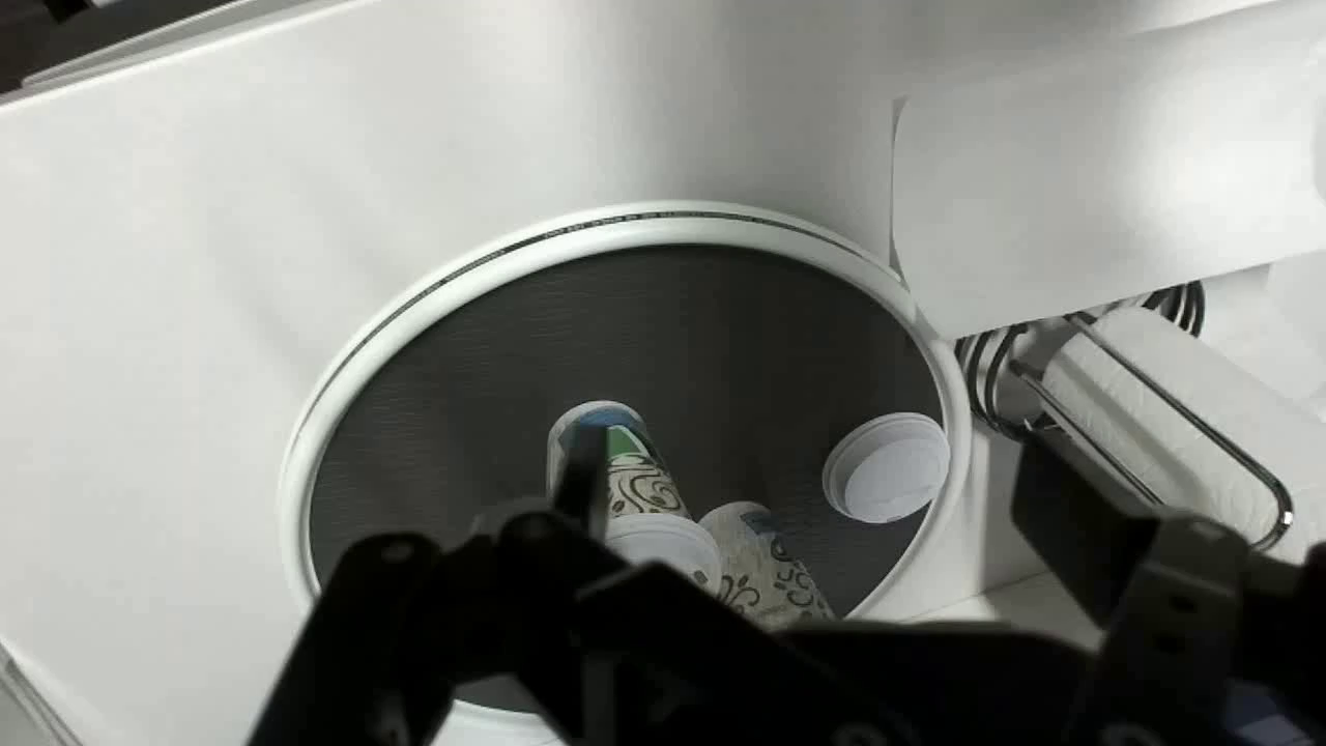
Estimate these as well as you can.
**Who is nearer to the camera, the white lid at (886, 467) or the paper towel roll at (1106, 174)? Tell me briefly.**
Closer: the paper towel roll

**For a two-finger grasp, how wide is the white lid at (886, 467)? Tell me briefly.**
Close to 3.5 in.

